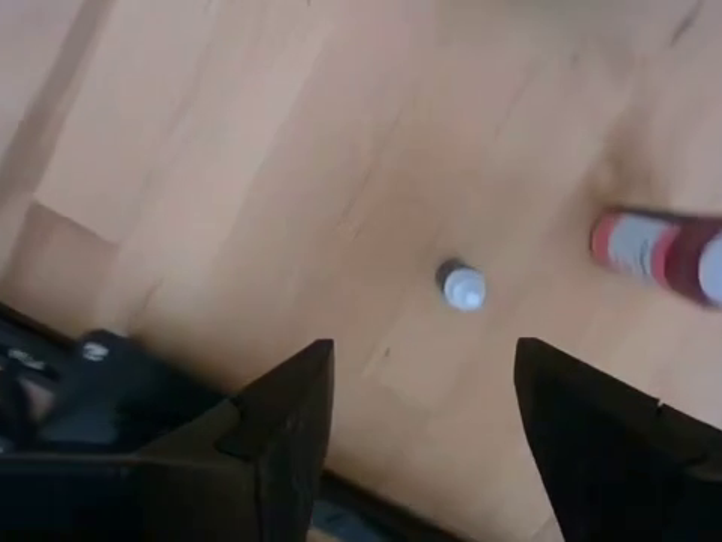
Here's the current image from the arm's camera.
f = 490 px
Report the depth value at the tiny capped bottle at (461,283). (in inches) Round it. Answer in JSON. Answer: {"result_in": 9}
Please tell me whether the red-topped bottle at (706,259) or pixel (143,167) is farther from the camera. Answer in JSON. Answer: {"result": "pixel (143,167)"}
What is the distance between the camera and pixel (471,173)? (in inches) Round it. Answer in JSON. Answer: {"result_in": 10}
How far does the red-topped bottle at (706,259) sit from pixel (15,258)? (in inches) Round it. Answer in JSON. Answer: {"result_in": 12}
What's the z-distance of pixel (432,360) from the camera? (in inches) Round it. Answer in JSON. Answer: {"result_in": 10}
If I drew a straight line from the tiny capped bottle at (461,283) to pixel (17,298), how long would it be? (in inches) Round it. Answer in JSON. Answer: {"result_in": 9}
